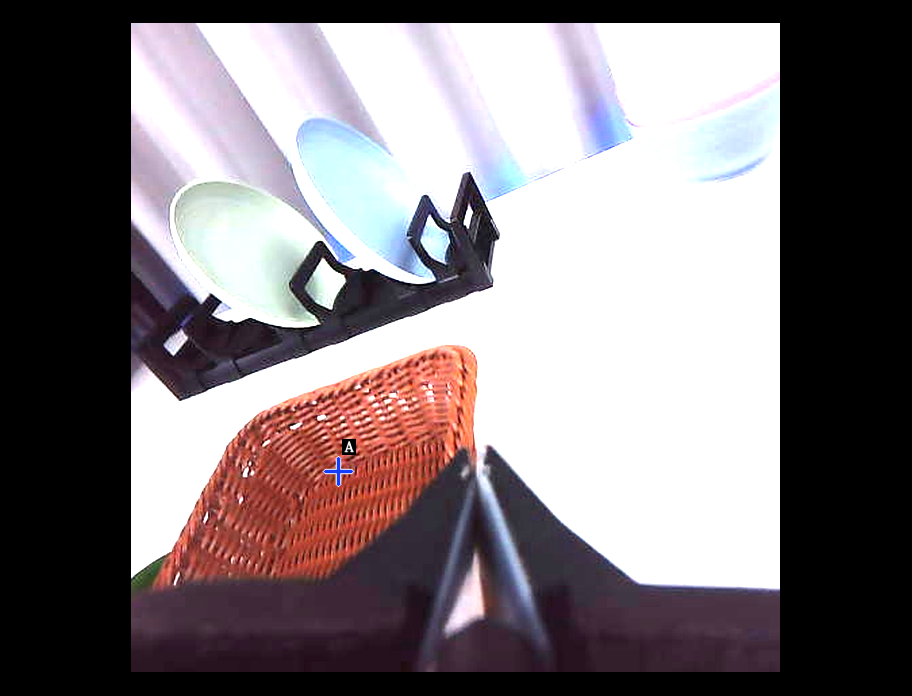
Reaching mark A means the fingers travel 10.1 cm to the left, 17.5 cm down and 26.8 cm forward.
